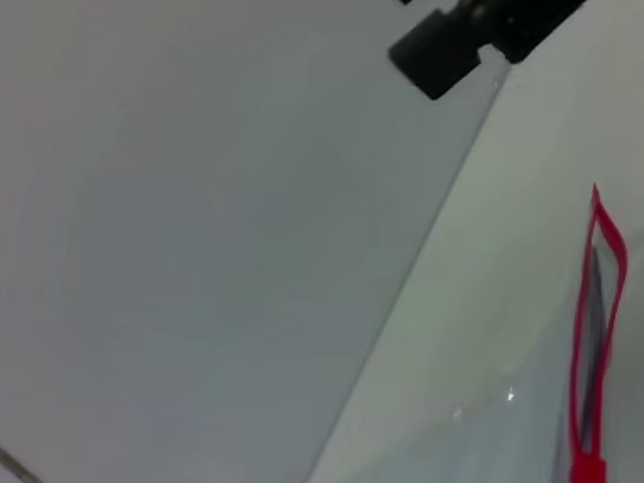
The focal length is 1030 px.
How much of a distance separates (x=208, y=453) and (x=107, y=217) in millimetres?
110

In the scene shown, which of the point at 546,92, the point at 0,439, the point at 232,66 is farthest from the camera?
the point at 546,92

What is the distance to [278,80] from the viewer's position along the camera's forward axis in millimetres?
473

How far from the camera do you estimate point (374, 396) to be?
486 millimetres

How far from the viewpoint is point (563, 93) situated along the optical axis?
0.58 m

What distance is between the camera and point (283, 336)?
467 millimetres

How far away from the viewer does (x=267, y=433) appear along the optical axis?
0.46m

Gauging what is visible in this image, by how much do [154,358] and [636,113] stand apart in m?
0.28

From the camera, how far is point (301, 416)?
472 millimetres

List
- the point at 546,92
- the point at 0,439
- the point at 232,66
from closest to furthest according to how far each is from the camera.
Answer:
the point at 0,439 < the point at 232,66 < the point at 546,92

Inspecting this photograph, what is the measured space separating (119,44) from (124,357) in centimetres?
12.5

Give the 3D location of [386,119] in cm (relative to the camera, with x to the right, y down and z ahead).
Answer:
(3.3, -6.2, 52.7)

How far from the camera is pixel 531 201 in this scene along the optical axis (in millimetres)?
524

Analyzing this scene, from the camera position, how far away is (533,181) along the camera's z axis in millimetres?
535

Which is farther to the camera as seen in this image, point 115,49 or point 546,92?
point 546,92

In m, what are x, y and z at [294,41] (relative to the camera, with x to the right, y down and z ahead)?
(-0.013, -0.093, 0.483)

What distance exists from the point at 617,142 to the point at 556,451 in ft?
0.61

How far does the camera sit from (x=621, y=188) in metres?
0.49

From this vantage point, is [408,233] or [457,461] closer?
[457,461]

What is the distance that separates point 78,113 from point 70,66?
0.02 meters

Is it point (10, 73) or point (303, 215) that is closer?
point (10, 73)

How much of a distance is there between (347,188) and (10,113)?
180 mm

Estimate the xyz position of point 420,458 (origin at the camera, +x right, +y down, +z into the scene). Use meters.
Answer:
(0.042, 0.093, 0.440)
